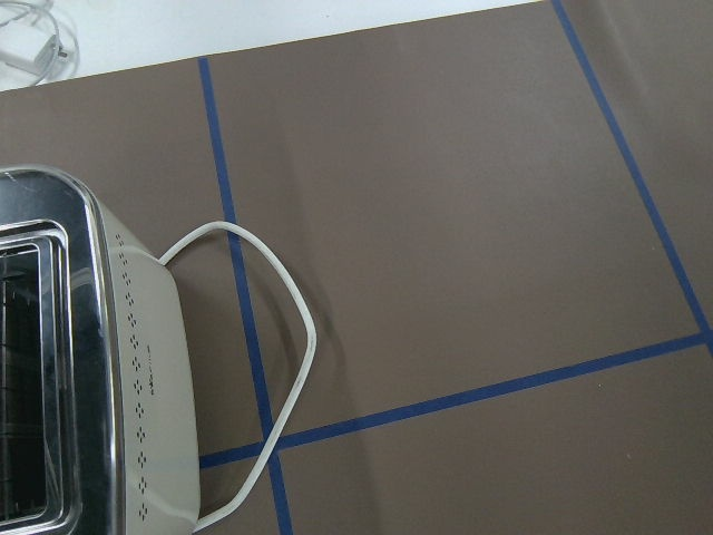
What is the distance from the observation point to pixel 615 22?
1.829 ft

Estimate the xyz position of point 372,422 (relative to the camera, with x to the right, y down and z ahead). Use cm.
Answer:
(1.3, 12.7, 42.8)

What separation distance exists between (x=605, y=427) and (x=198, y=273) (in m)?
0.373

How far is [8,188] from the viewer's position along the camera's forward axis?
28.3cm

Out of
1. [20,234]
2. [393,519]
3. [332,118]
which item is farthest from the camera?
[332,118]

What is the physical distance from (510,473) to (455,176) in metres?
0.268

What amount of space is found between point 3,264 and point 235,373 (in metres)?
0.200

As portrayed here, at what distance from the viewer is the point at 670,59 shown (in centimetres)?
54.5

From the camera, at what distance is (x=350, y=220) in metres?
0.481

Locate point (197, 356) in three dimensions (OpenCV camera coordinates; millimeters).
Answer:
(-135, 74, 440)

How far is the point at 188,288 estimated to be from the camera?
18.00 inches

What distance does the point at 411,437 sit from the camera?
42.6 cm

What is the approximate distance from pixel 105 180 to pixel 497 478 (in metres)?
0.437

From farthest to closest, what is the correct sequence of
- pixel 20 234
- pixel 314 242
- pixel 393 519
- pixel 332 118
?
pixel 332 118, pixel 314 242, pixel 393 519, pixel 20 234

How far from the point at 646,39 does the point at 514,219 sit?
0.873 feet

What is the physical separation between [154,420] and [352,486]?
0.597 ft

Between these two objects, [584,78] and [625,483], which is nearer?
[625,483]

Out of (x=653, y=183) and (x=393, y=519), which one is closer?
(x=393, y=519)

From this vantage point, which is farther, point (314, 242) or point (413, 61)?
point (413, 61)

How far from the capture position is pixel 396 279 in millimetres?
465

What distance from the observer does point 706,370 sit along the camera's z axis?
0.449 m

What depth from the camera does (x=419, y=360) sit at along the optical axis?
0.445 meters

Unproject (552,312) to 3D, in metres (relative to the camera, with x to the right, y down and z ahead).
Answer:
(0.174, 0.038, 0.461)
